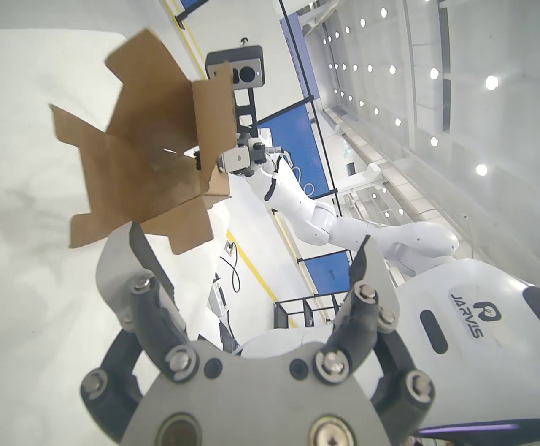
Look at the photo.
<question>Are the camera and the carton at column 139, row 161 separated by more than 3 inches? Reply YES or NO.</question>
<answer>YES</answer>
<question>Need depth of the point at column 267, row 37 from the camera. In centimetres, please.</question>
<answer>Roughly 221.8 centimetres.</answer>
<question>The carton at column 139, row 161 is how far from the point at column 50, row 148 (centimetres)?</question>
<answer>My estimate is 21.6 centimetres.</answer>
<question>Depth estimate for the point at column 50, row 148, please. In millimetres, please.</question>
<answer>Close to 263 millimetres.</answer>
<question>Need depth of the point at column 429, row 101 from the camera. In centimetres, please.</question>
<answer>The camera is 382.2 centimetres from the point at column 429, row 101.</answer>
